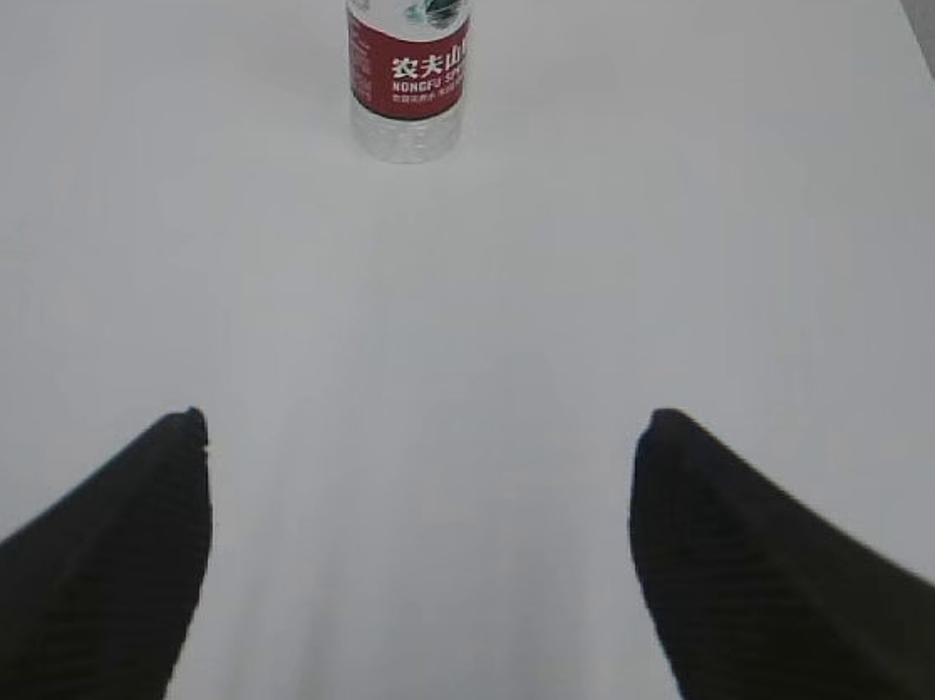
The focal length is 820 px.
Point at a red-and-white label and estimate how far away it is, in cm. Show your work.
Pixel: (409, 12)
Edges: (351, 32), (466, 32)
Size in the image = 466 - 351 = 115 px
Real size ≈ 5.7 cm
Depth = focal length * real size / size in the image = 820 * 5.7 / 115 = 40.6 cm
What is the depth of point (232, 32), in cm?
52.5
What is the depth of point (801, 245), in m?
0.435
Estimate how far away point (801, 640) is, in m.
0.075
